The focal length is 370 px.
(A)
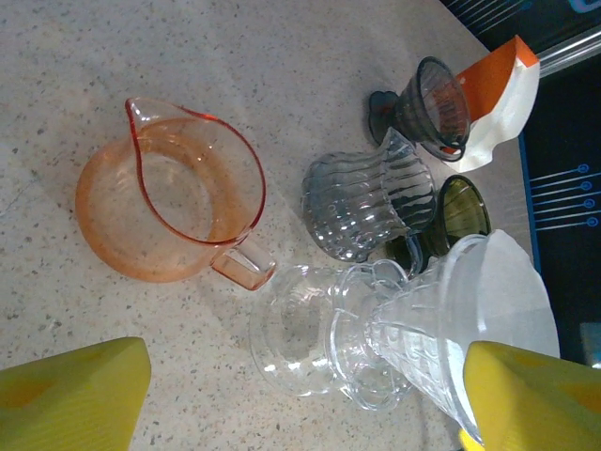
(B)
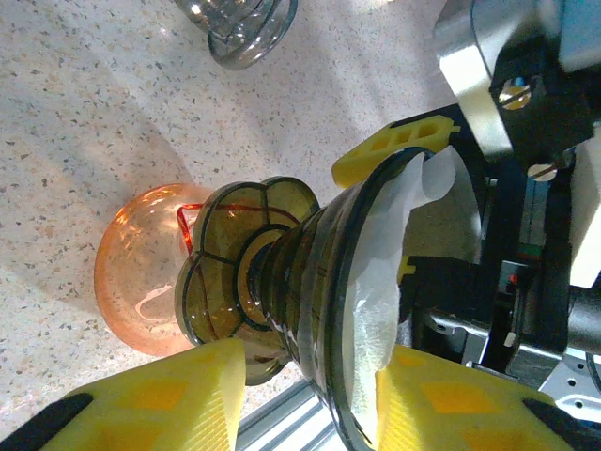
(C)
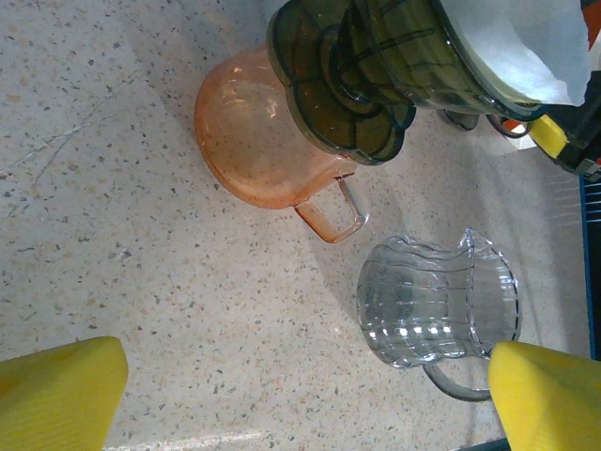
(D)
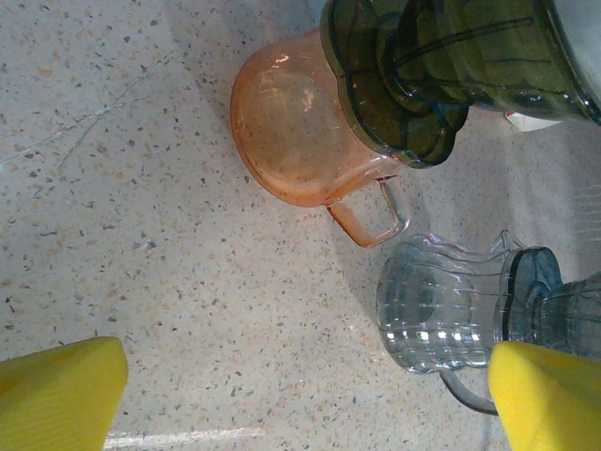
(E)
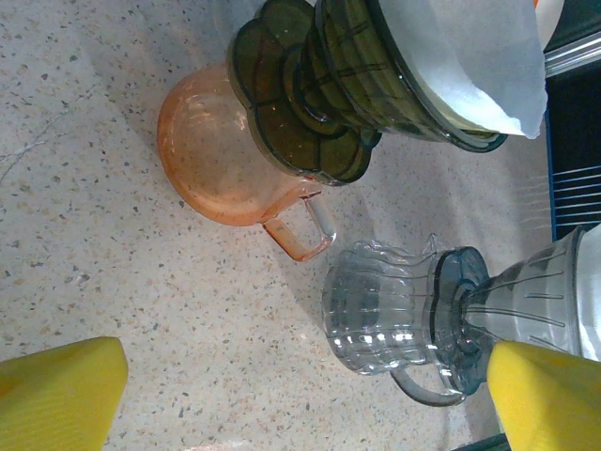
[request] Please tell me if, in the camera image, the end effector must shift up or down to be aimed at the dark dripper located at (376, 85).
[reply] up
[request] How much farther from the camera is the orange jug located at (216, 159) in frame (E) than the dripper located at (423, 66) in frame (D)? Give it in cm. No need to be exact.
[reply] 9
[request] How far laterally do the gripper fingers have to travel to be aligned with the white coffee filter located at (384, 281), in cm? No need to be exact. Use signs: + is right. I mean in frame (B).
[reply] +2
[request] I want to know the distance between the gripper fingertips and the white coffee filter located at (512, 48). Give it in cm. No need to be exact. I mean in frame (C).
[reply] 10
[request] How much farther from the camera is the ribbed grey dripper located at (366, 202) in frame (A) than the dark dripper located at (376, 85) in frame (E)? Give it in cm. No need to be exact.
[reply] 18
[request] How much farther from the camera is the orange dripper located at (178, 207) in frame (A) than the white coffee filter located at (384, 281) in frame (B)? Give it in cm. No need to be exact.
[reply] 19
